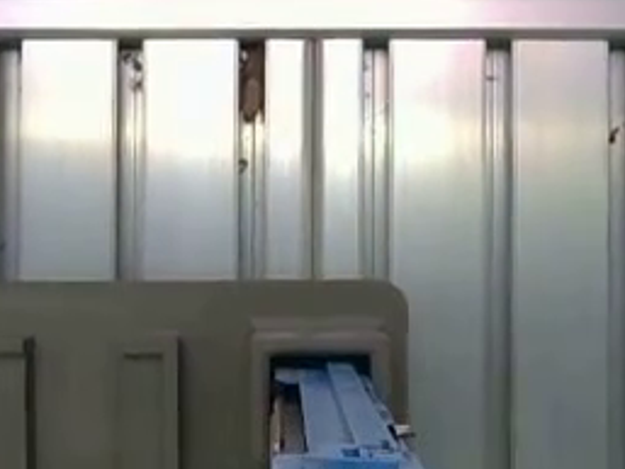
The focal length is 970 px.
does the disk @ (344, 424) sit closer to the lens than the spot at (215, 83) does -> yes
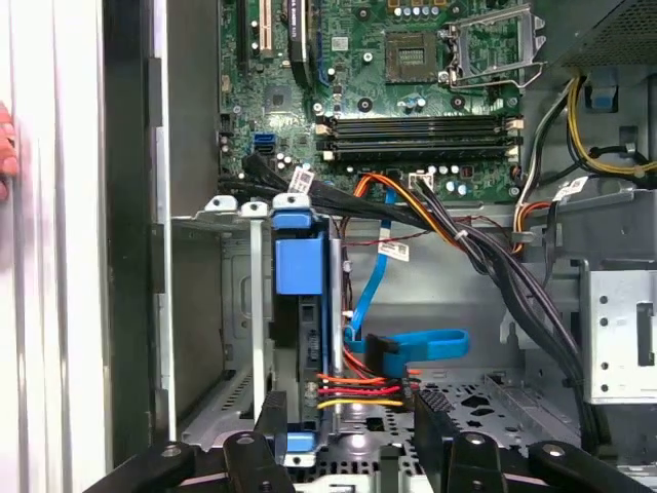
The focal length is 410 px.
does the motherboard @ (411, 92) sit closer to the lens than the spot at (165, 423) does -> no
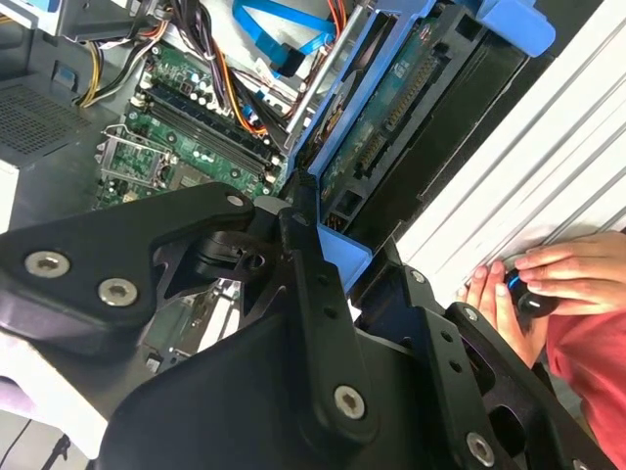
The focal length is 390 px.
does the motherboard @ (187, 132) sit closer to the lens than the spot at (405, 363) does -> no
